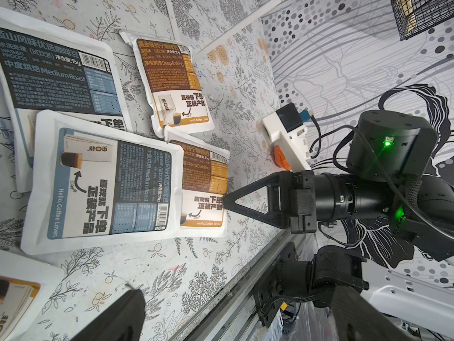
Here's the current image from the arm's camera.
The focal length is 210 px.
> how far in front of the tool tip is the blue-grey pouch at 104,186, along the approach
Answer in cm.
~9.7 cm
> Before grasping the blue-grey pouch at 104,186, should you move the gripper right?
no
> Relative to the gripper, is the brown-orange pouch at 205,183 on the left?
yes
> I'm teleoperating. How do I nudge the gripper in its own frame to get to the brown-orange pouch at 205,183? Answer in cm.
3.8 cm left, 3.3 cm down and 16.9 cm forward
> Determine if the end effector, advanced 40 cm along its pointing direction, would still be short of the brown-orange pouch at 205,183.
no
